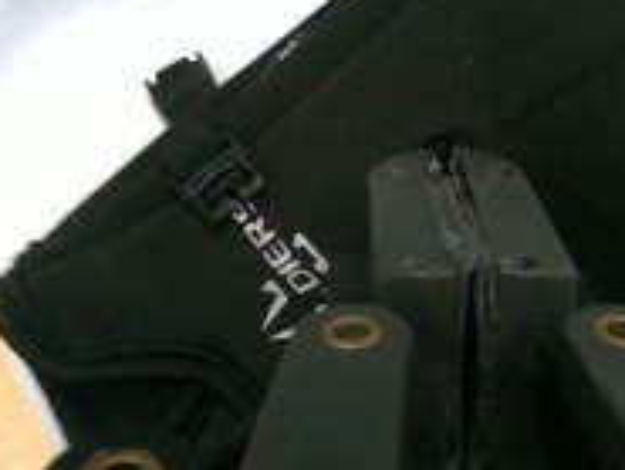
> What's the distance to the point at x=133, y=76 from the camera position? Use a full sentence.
The camera sees the point at x=133, y=76 at a depth of 16.8 centimetres.
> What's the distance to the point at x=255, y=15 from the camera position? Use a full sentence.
The camera sees the point at x=255, y=15 at a depth of 16.6 centimetres.
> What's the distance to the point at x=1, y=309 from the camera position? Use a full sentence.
The camera sees the point at x=1, y=309 at a depth of 13.8 centimetres.
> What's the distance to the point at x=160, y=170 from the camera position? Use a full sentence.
The camera sees the point at x=160, y=170 at a depth of 14.1 centimetres.
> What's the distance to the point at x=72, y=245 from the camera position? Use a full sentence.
The camera sees the point at x=72, y=245 at a depth of 14.2 centimetres.
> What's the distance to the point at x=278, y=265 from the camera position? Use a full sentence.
The camera sees the point at x=278, y=265 at a depth of 12.6 centimetres.
